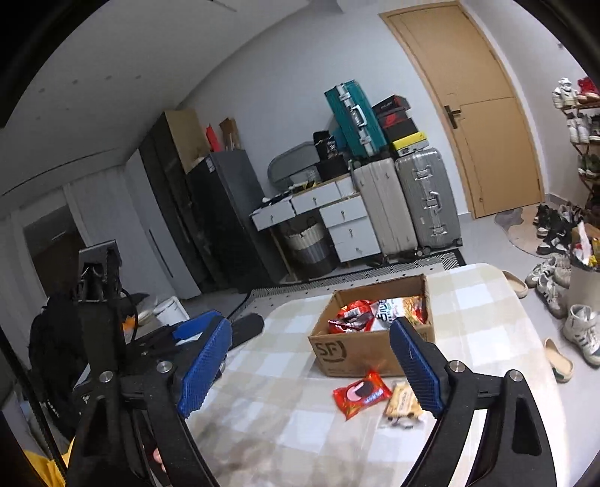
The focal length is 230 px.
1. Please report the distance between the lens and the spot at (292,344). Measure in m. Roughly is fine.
The spot at (292,344) sits about 0.6 m away.
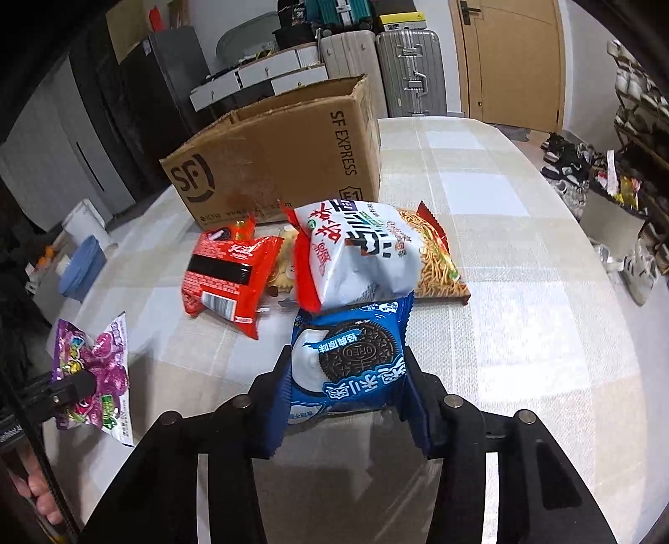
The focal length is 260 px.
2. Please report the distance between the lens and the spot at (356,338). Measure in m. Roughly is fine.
The spot at (356,338) sits about 0.1 m away.
